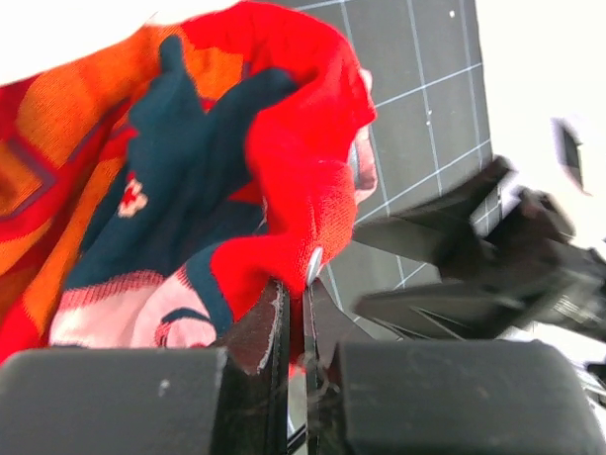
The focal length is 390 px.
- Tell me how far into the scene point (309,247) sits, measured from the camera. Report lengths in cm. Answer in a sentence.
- It's about 13.1 cm away.
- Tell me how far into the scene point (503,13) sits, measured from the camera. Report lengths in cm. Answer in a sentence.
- It's about 55.4 cm away.
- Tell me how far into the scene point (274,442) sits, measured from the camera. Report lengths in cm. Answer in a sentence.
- It's about 6.8 cm away.
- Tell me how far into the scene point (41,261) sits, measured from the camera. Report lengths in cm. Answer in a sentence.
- It's about 23.8 cm away.
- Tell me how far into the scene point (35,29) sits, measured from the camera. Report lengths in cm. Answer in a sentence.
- It's about 14.0 cm away.
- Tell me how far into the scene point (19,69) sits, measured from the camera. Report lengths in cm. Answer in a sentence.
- It's about 15.6 cm away.
